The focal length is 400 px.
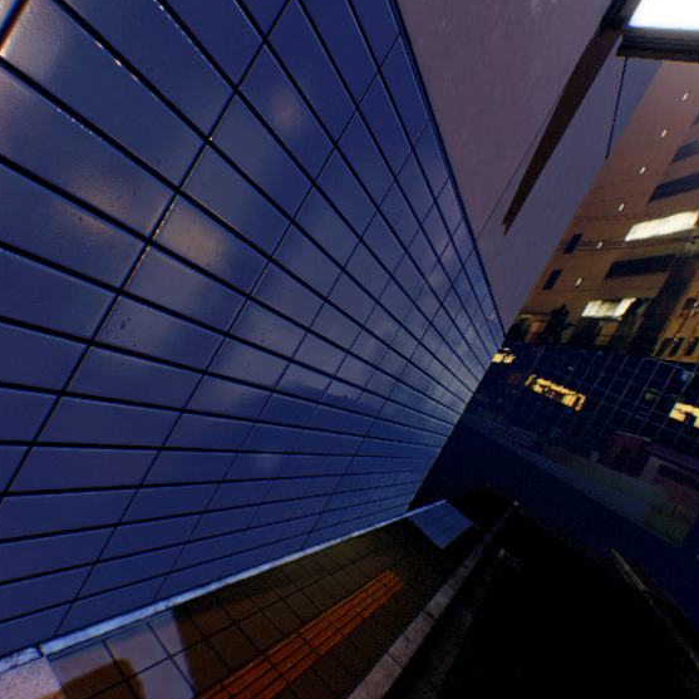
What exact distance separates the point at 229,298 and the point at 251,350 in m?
0.48

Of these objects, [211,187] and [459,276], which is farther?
[459,276]

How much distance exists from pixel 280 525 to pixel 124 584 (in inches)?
67.6

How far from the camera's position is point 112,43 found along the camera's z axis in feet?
5.04

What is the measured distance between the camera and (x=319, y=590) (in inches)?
179

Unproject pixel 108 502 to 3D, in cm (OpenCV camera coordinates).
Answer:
(-144, 92, 245)

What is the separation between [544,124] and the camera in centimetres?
514

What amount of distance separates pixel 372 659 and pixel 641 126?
151ft

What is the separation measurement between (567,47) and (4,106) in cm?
562

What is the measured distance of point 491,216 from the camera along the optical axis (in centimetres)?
514

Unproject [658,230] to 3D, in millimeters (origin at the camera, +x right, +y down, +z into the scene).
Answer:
(20770, -7985, 26416)

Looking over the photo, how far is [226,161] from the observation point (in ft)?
6.80

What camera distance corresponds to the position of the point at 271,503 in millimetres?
3992

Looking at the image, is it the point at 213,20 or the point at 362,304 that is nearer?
the point at 213,20

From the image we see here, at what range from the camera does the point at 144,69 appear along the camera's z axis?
5.41 feet

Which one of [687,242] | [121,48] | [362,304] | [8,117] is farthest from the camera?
[687,242]

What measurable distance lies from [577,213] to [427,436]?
38.2m

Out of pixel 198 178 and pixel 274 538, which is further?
pixel 274 538

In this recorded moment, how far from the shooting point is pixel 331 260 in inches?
120

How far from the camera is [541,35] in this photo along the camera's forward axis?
4.05 meters

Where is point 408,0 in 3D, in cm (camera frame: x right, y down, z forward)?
(37, -218, 254)

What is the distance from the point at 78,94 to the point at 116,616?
333 cm

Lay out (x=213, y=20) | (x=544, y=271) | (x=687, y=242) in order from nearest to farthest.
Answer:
(x=213, y=20) < (x=687, y=242) < (x=544, y=271)
